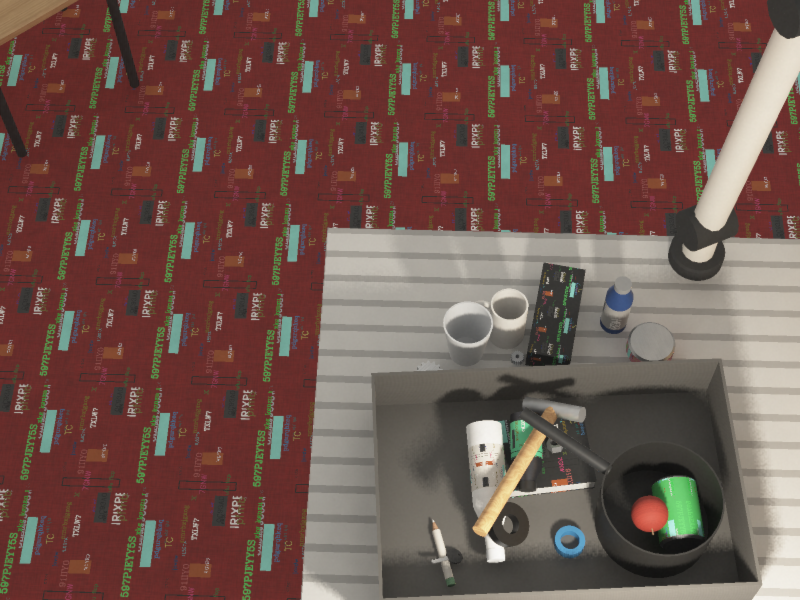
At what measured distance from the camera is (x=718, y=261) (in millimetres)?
2536

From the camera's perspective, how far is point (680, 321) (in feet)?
8.246

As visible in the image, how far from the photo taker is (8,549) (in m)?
3.240

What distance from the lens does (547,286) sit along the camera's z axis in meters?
2.494

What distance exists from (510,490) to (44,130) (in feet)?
7.112

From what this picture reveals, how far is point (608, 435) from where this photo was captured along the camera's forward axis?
94.36 inches

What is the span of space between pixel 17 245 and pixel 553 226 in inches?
56.72

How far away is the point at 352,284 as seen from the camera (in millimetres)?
2558

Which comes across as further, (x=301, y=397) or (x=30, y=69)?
(x=30, y=69)

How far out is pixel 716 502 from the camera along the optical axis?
2253 millimetres

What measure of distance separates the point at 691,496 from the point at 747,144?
58.3 cm

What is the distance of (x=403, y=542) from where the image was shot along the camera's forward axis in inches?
90.60

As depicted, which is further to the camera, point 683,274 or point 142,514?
point 142,514

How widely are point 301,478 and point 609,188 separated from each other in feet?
3.861

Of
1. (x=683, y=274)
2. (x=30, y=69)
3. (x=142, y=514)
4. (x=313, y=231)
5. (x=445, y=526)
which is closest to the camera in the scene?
(x=445, y=526)

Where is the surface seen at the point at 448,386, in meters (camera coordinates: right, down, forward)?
(0.084, 0.150, 2.376)

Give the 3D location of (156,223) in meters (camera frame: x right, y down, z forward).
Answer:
(-0.659, -0.207, 3.698)

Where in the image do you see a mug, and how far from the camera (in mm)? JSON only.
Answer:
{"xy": [507, 317], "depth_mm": 2513}

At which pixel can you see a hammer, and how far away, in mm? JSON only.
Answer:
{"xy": [525, 457], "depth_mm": 2255}
